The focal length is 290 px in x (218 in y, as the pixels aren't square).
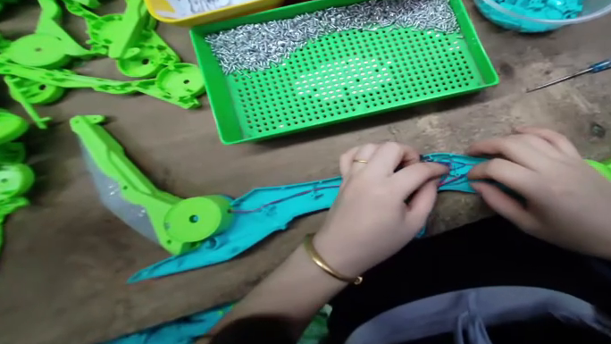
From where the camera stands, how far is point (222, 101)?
0.287 m

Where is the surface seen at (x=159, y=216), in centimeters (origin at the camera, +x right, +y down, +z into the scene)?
(-11.3, 4.3, 31.7)

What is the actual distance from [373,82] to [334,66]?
43mm

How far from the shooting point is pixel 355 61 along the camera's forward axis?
0.253 metres

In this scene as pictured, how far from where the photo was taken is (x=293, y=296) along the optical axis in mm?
244

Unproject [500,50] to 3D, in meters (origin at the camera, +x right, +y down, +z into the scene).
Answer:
(0.181, -0.150, 0.214)

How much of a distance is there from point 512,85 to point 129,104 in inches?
15.07

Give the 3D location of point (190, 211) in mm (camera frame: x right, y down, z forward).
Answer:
(-88, 38, 308)

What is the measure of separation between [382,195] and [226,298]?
0.720 feet

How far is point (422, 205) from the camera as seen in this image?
8.71 inches

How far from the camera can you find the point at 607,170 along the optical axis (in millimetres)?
181

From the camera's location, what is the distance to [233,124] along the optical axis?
0.960ft

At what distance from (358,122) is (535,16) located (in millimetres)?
216

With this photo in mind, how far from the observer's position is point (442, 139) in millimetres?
246

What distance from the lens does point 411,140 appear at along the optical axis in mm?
256

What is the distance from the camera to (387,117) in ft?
0.864

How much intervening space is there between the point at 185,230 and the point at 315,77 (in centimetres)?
20.3
